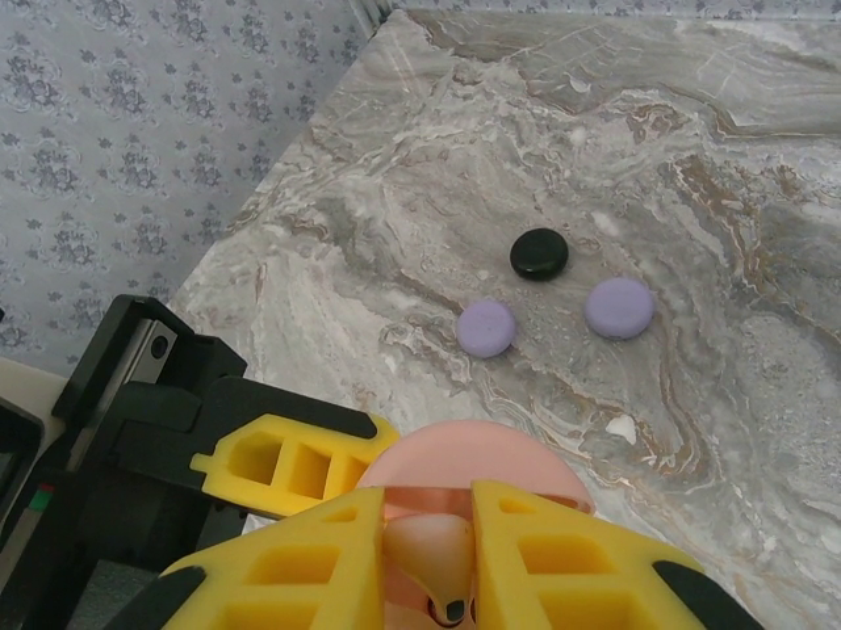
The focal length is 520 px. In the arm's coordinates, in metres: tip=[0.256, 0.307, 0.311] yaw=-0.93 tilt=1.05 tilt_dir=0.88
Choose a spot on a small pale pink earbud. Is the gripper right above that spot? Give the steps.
Small pale pink earbud: pixel (446, 571)
Going straight down, the gripper lands at: (428, 509)
Gap right in the image ≈ 0.004 m
Gap up in the image ≈ -0.010 m
Image right, in the arm's axes = (cos(yaw), sin(yaw)) = (cos(-0.93), sin(-0.93)) = (0.598, -0.802)
Image up, in the arm's axes = (-sin(yaw), cos(yaw)) = (0.802, 0.598)
Move = gap right × image right + gap up × image up = 0.004 × (0.598, -0.802) + (-0.010) × (0.802, 0.598) = (-0.006, -0.009) m
New position = tip + move = (0.256, 0.307) + (-0.006, -0.009) = (0.250, 0.298) m
Length of the move = √((-0.006)² + (-0.009)²) = 0.011 m
Lined up (within 0.02 m)? 0.011 < 0.02, so yes
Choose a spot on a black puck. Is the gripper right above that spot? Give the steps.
Black puck: pixel (539, 253)
Going straight down, the gripper lands at: (428, 509)
Gap right in the image ≈ 0.000 m
Gap up in the image ≈ 0.254 m
Image right, in the arm's axes = (cos(yaw), sin(yaw)) = (cos(-0.93), sin(-0.93)) = (0.598, -0.802)
Image up, in the arm's axes = (-sin(yaw), cos(yaw)) = (0.802, 0.598)
Move = gap right × image right + gap up × image up = 0.000 × (0.598, -0.802) + 0.254 × (0.802, 0.598) = (0.204, 0.152) m
New position = tip + move = (0.256, 0.307) + (0.204, 0.152) = (0.460, 0.459) m
Length of the move = √(0.204² + 0.152²) = 0.254 m
Lined up (within 0.02 m)? 0.254 ≥ 0.02, so no
